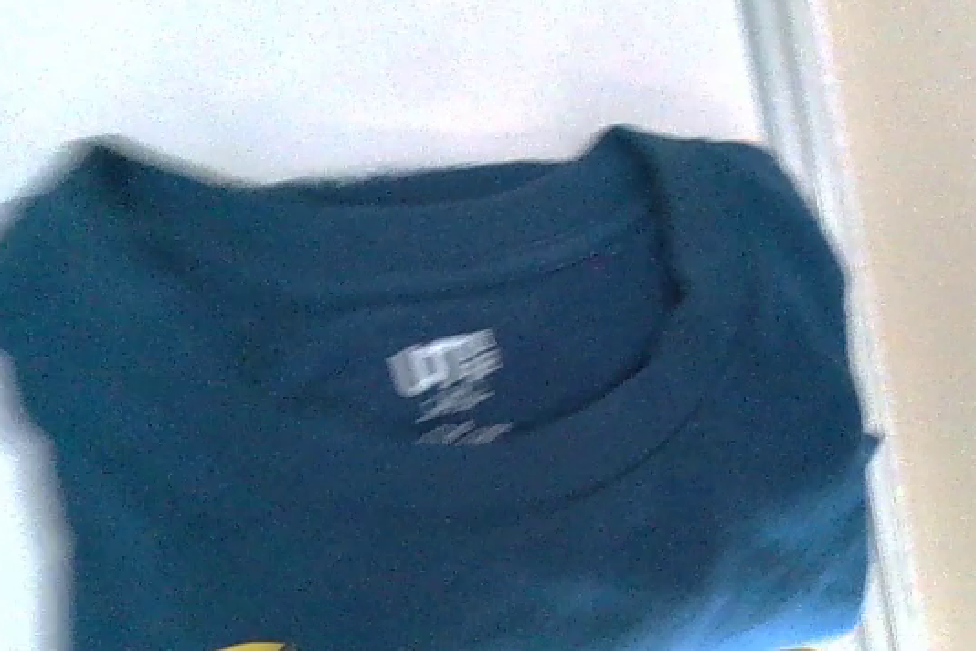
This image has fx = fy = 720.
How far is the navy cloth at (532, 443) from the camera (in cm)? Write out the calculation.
True size: about 21.6 cm
Opposite edges: (53, 455), (868, 435)
Size in the image = sqrt((868 - 53)^2 + (455 - 435)^2) = 815 px
Distance from the camera = focal length * true size / size in the image = 720 * 21.6 / 815 = 19.1 cm
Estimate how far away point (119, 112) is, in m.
0.196
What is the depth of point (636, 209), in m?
0.212
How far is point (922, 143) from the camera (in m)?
0.274
